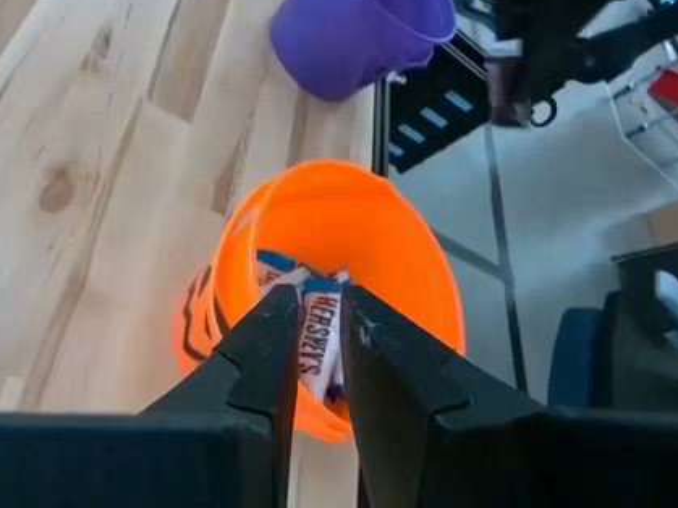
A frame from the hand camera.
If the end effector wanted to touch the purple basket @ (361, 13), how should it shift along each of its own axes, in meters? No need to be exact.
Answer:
0.06 m right, 0.07 m up, 0.35 m forward
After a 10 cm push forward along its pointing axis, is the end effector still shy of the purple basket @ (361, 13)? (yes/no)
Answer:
yes
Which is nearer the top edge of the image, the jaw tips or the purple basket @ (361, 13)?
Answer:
the purple basket @ (361, 13)
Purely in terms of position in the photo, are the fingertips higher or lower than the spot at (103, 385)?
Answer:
higher
